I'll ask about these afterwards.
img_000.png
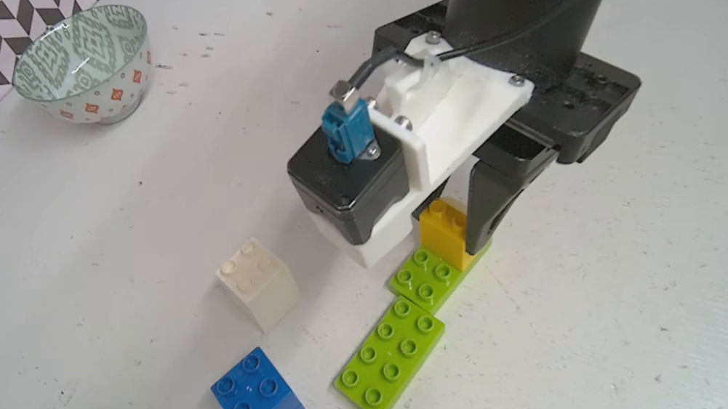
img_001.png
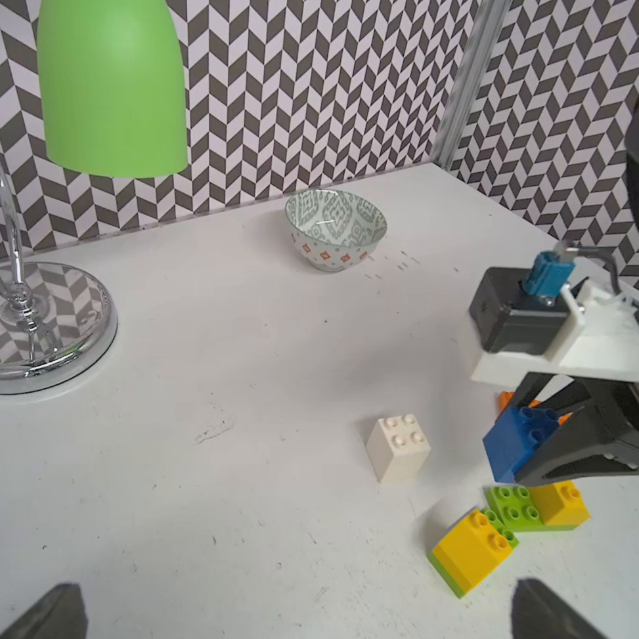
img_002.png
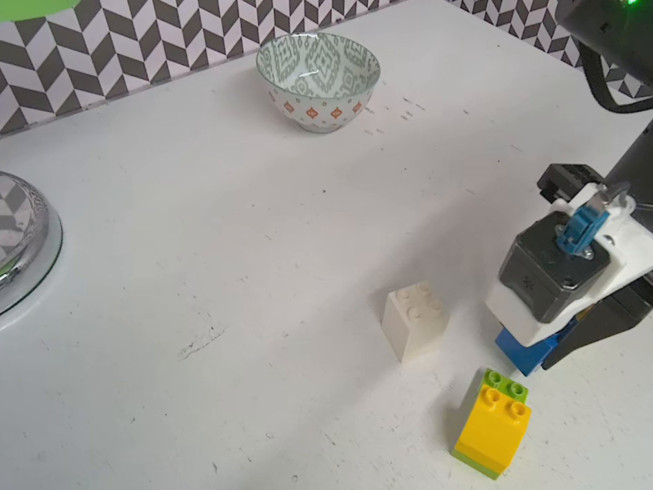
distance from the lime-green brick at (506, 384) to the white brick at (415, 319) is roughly 0.065 meters
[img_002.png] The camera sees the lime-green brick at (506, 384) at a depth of 0.279 meters.
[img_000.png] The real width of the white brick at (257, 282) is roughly 0.032 meters.
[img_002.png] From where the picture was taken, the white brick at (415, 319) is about 0.297 meters away.
